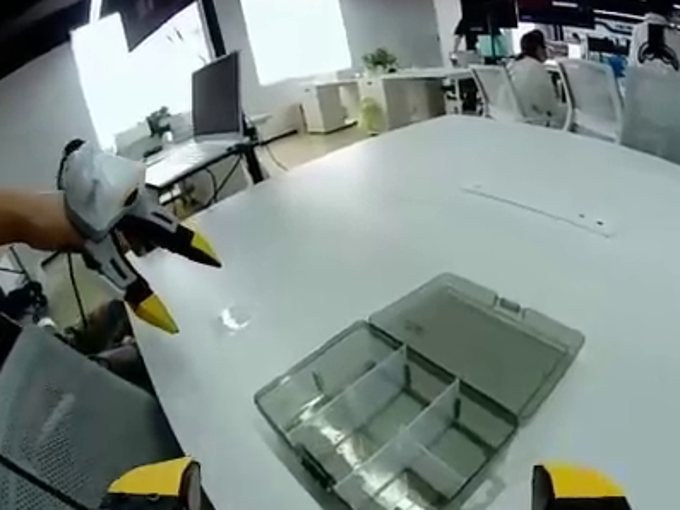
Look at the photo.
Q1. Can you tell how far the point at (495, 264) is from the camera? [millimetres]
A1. 416 millimetres

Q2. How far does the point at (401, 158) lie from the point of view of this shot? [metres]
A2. 0.844 metres

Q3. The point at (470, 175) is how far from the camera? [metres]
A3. 0.682 metres

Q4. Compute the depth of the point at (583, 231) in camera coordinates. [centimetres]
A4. 44.3 centimetres

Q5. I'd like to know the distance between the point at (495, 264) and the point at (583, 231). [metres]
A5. 0.173 metres

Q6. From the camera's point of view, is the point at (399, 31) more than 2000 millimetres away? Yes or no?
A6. yes

